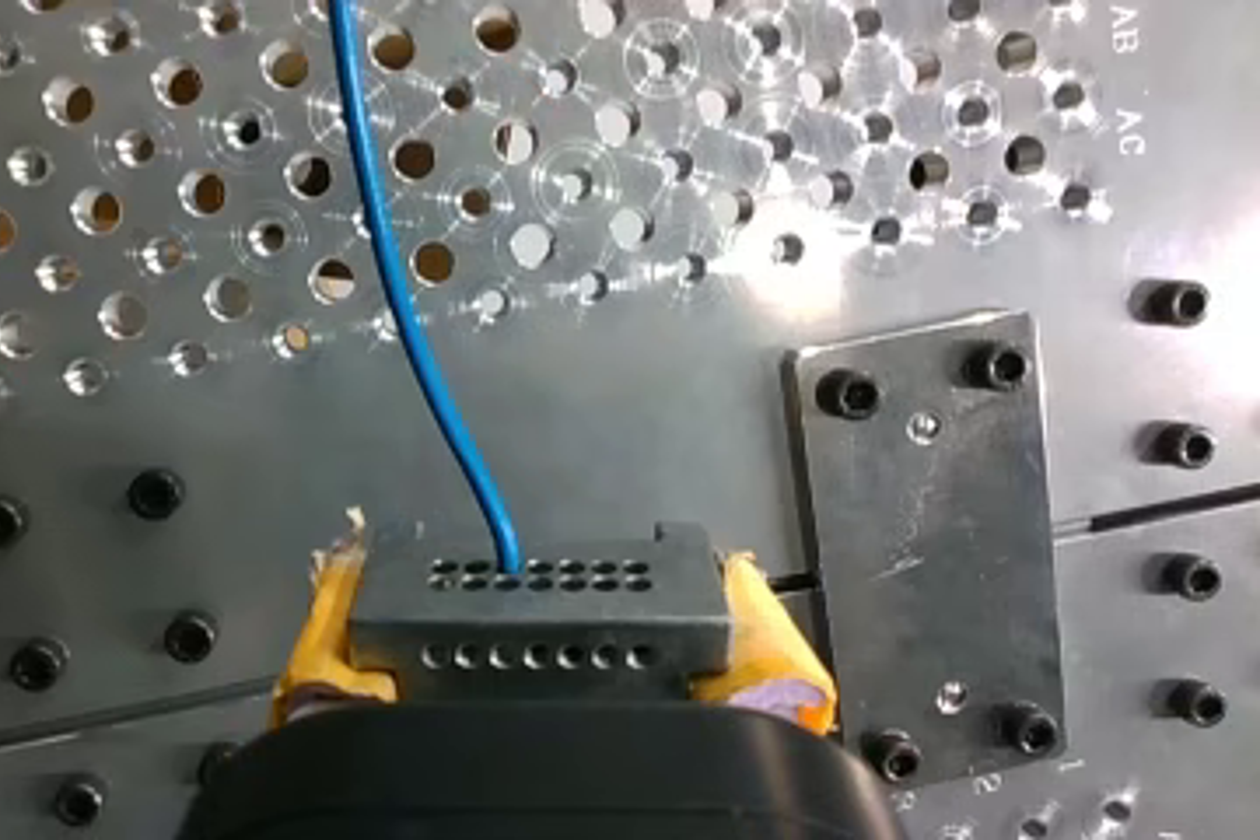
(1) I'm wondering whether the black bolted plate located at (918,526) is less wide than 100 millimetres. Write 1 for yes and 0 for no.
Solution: 1
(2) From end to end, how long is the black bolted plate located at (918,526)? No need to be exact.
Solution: 10 centimetres
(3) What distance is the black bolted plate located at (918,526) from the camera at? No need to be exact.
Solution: 22 centimetres
